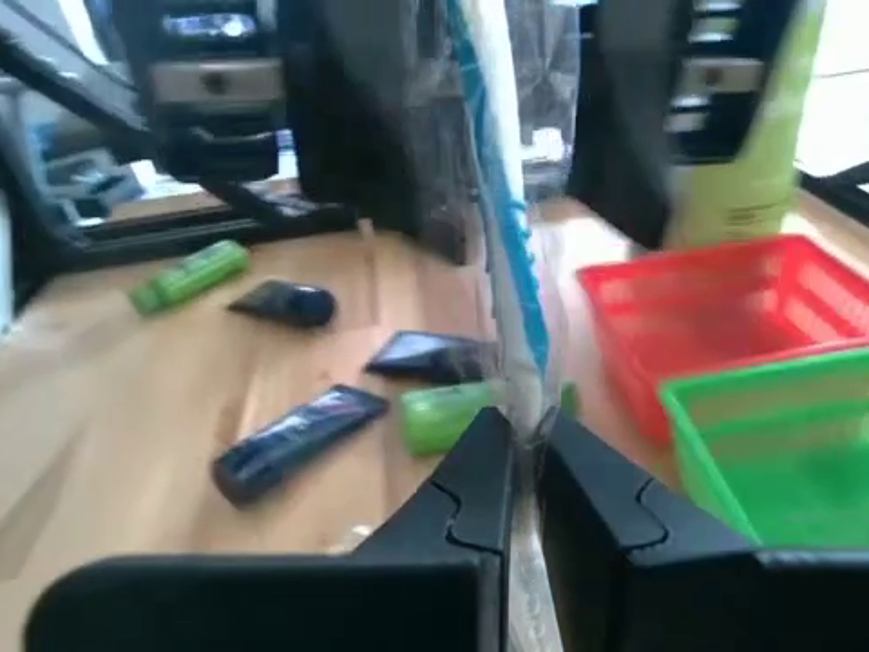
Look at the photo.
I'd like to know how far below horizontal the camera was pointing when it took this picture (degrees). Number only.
34
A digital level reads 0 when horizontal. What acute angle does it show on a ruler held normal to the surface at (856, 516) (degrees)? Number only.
90
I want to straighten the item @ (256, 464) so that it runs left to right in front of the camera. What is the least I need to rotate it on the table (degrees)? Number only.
57
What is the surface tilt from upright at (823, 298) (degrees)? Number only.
13
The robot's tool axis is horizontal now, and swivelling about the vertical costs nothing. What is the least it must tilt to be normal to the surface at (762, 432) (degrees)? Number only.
13
